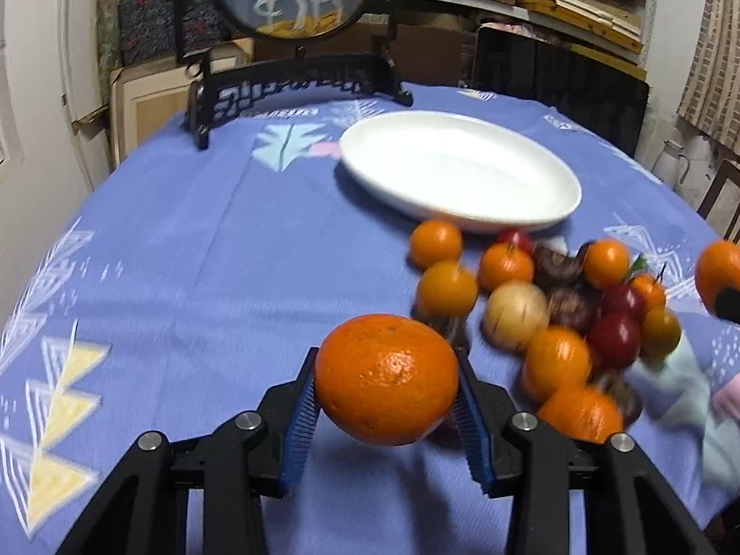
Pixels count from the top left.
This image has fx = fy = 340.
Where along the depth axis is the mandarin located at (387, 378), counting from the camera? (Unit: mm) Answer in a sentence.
The mandarin located at (387, 378) has a depth from the camera of 89 mm.

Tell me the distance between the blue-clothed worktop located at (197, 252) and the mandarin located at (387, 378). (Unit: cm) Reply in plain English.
Straight-line distance, the blue-clothed worktop located at (197, 252) to the mandarin located at (387, 378): 21.2 cm.

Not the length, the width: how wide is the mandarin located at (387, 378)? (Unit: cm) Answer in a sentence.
The mandarin located at (387, 378) is roughly 4.3 cm across.

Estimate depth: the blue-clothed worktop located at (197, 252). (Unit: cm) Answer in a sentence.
The blue-clothed worktop located at (197, 252) lies at roughly 23.5 cm from the camera.

